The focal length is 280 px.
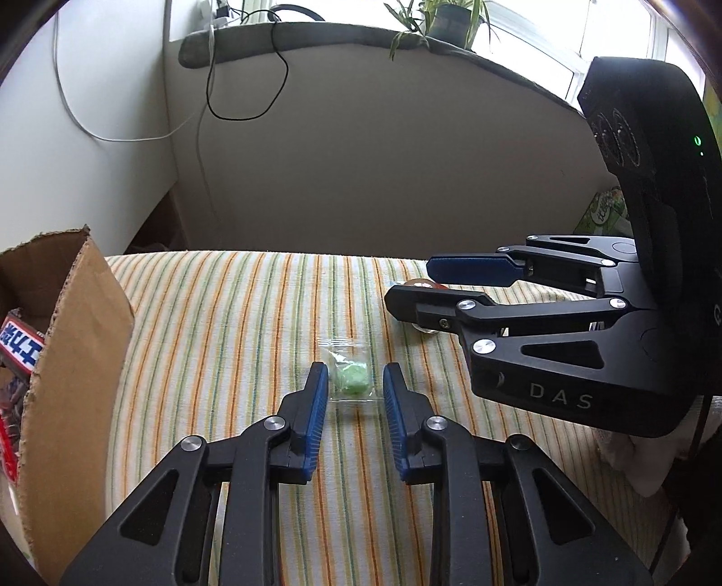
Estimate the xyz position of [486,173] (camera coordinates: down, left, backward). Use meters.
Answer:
(-0.279, -0.289, -0.521)

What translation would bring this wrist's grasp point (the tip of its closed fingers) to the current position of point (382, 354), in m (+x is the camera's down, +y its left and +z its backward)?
(-0.007, -0.014, -0.008)

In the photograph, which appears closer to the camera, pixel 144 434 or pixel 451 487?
pixel 451 487

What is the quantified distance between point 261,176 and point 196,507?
0.555 meters

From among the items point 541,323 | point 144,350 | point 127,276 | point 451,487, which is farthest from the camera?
point 127,276

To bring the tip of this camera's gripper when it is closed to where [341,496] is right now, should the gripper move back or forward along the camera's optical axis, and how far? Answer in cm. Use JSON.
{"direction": "back", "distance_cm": 3.7}

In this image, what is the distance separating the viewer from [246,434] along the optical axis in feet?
0.234

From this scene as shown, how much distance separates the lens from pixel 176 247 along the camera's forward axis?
557mm

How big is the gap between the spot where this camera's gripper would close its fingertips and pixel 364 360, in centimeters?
0.7

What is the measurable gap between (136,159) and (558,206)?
980mm

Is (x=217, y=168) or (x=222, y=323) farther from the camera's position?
(x=217, y=168)

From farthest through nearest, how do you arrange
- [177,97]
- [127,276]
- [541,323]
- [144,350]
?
[177,97] > [127,276] > [144,350] > [541,323]

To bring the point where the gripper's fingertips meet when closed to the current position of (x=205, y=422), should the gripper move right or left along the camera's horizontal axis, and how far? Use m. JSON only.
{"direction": "left", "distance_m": 0.068}

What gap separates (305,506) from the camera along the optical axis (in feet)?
0.290

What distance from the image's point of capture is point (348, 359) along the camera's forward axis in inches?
5.21

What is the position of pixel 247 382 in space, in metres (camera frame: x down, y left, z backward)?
(0.039, 0.051, -0.119)

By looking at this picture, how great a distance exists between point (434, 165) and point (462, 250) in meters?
0.272

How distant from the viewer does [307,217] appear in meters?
0.580

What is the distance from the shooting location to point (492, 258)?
132mm

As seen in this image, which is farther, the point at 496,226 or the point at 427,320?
the point at 496,226

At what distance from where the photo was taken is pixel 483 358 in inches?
2.70

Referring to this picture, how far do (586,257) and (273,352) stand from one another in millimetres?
163

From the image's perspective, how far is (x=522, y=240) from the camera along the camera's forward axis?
0.689 m

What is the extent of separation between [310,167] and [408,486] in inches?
20.82

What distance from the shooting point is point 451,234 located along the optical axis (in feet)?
2.129

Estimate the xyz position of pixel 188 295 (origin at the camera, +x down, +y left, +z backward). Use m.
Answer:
(-0.003, 0.099, -0.144)

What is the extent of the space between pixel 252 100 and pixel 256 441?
521mm
